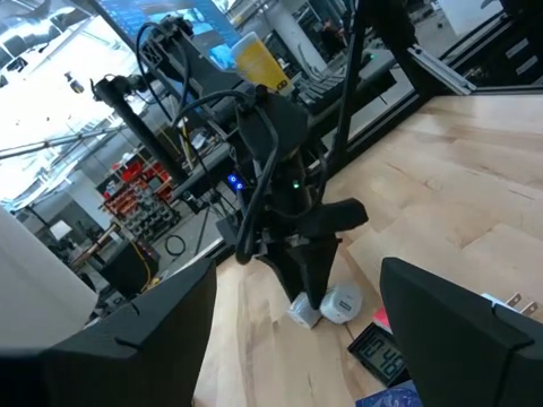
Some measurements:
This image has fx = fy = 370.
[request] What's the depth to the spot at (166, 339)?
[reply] Its depth is about 6.7 centimetres.
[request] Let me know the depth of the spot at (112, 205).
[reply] 401.1 centimetres.
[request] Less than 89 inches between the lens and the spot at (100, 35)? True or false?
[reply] False
